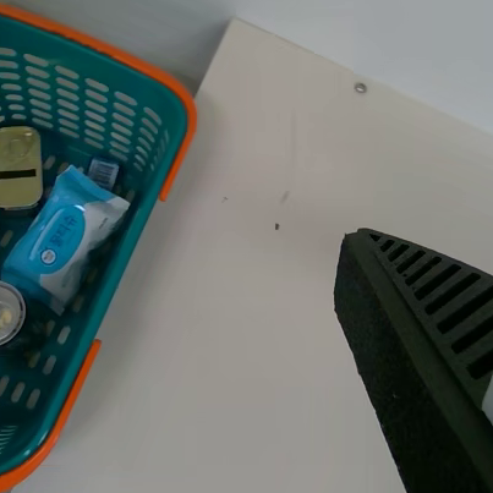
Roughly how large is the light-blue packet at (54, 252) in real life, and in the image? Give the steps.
Physical size ~ 14.3 cm
Endpoints: (28, 296), (97, 186)
Size in pixels = sqrt((97 - 28)**2 + (296 - 186)**2) = 130 px
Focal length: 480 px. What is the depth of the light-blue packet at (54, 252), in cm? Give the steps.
Distance from the camera = focal length * physical size / size in pixels = 480 * 14.3 / 130 = 52.8 cm
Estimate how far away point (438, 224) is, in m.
0.507
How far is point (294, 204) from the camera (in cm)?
48.5
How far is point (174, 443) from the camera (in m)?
0.389
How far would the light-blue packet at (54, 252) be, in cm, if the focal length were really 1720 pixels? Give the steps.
Distance from the camera = focal length * physical size / size in pixels = 1720 * 14.3 / 130 = 189.2 cm
